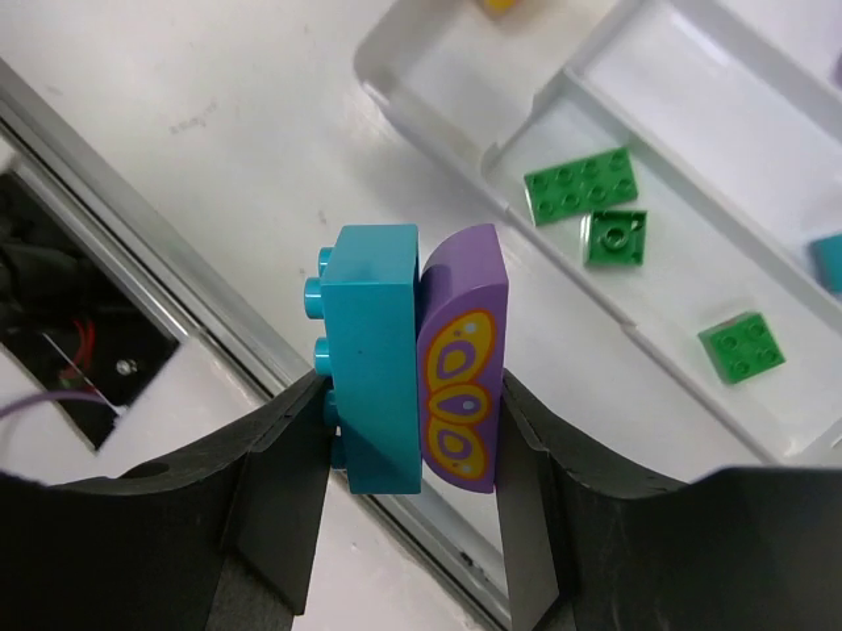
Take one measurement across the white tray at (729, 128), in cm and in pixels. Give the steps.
True size: about 18.2 cm
Edge pixels: (575, 280), (786, 50)
Apparent size = sqrt((786 - 575)^2 + (280 - 50)^2) = 312 px
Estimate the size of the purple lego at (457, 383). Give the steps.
True size: about 6.4 cm
Edge pixels: (451, 482), (467, 229)
Apparent size = sqrt((467 - 451)^2 + (482 - 229)^2) = 254 px
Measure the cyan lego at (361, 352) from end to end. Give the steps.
True size: about 6.8 cm
Edge pixels: (360, 227), (363, 492)
Apparent size = sqrt((363 - 360)^2 + (492 - 227)^2) = 265 px
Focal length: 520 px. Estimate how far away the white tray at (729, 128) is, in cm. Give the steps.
Distance from the camera = focal length * true size / apparent size = 520 * 18.2 / 312 = 30.3 cm
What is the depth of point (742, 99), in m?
0.308
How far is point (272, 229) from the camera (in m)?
0.366
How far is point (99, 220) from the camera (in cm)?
39.1
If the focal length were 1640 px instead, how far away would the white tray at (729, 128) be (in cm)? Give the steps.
Distance from the camera = focal length * true size / apparent size = 1640 * 18.2 / 312 = 95.7 cm
